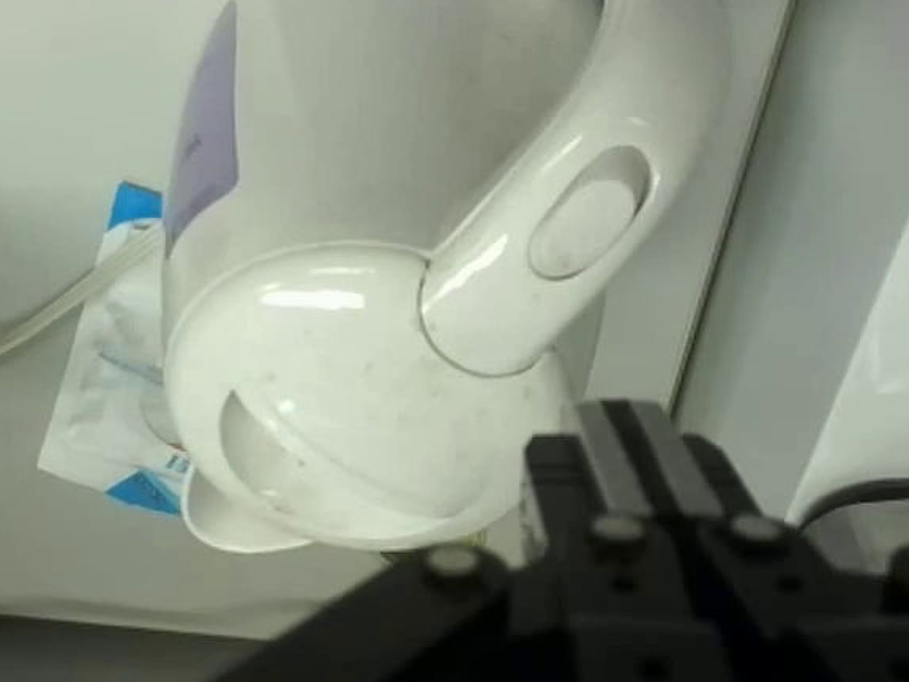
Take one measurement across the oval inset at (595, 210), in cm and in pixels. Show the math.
Real span ~ 3.3 cm
Opposite edges: (535, 271), (642, 164)
Span in pixels = sqrt((642 - 535)**2 + (271 - 164)**2) = 151 px
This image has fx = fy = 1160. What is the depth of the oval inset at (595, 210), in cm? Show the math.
Depth = focal length * real span / span in pixels = 1160 * 3.3 / 151 = 25.4 cm
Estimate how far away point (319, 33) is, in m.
0.337
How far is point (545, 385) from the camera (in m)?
0.296
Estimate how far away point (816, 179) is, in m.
0.429
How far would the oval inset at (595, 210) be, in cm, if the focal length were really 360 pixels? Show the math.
Depth = focal length * real span / span in pixels = 360 * 3.3 / 151 = 7.9 cm
